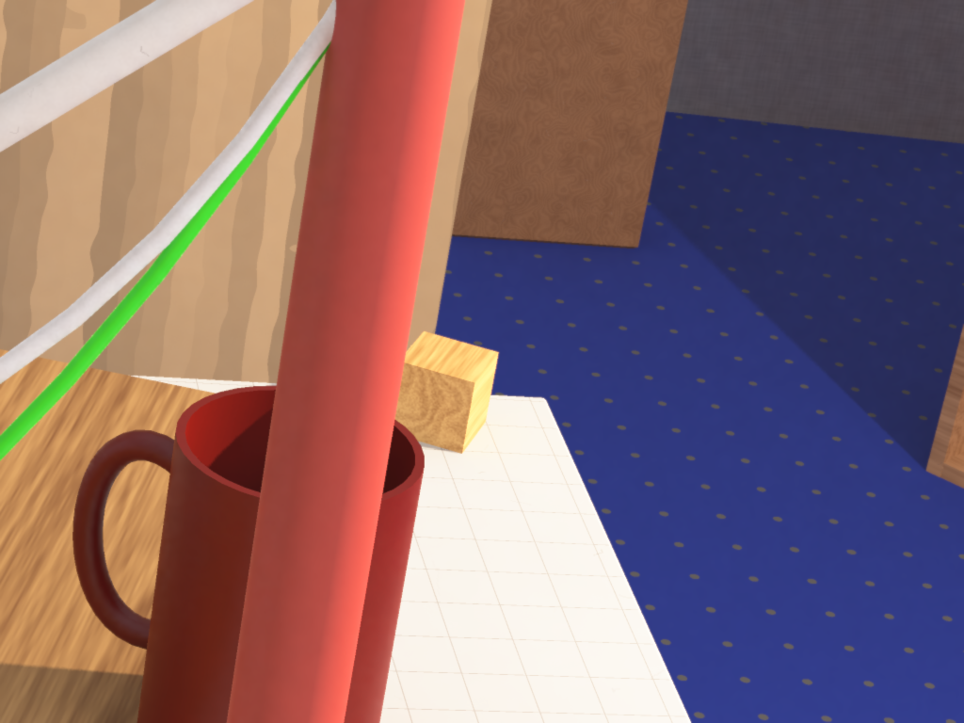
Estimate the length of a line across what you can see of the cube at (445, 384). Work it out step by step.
Real size ≈ 4.4 cm
Opposite edges: (429, 443), (458, 341)
Apparent size = √((458 − 429)² + (443 − 341)²) = 106 px
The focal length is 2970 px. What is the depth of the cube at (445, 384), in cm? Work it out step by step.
Distance = focal length × real size / apparent size = 2970 × 4.4 / 106 = 123.3 cm
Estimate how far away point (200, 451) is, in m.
0.947
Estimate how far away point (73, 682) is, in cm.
99.3
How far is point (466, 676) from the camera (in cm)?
103.7
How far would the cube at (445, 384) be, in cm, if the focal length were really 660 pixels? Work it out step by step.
Distance = focal length × real size / apparent size = 660 × 4.4 / 106 = 27.4 cm
